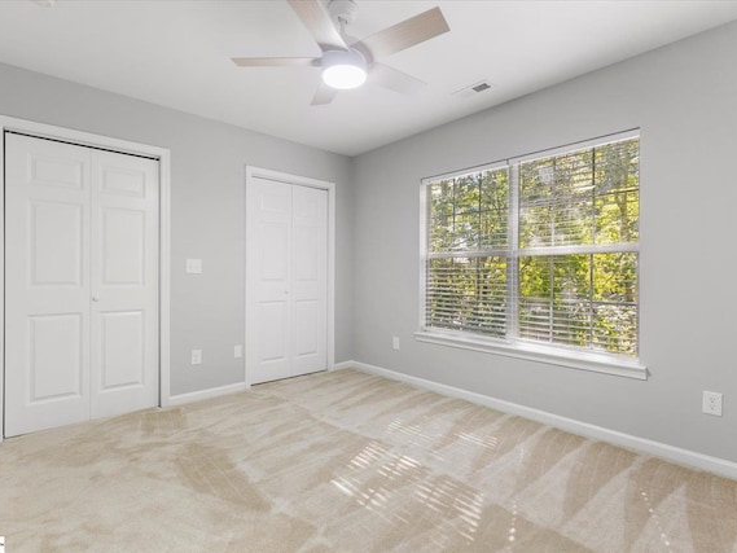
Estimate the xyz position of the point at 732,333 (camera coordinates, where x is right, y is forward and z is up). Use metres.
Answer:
(2.04, 2.21, -0.32)

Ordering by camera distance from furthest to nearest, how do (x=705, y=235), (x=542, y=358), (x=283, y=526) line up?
(x=542, y=358), (x=705, y=235), (x=283, y=526)

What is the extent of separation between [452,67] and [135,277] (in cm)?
295

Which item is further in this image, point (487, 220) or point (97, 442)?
point (487, 220)

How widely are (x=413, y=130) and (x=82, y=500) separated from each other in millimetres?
3718

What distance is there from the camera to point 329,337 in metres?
4.59

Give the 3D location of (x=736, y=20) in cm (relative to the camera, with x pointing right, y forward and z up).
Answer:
(204, 218, 142)

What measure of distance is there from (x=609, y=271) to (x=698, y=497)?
4.48ft

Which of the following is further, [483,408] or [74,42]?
[483,408]

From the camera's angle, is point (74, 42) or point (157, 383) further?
point (157, 383)

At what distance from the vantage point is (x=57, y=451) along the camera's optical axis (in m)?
2.52

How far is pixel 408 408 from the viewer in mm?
3333

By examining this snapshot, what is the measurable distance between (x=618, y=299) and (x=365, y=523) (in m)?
2.16

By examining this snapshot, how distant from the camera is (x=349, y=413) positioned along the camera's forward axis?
126 inches

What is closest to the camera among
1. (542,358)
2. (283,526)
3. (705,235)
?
(283,526)

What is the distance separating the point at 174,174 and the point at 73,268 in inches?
42.8

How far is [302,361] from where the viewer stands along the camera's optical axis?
4376 mm

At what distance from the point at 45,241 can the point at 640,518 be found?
157 inches

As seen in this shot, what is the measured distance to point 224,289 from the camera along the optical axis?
12.3ft

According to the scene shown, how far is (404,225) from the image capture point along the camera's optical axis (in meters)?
4.13

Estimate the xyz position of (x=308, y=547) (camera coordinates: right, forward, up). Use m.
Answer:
(-0.25, 1.65, -1.13)

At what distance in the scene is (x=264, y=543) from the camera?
5.47ft

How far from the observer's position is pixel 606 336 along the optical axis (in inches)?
108
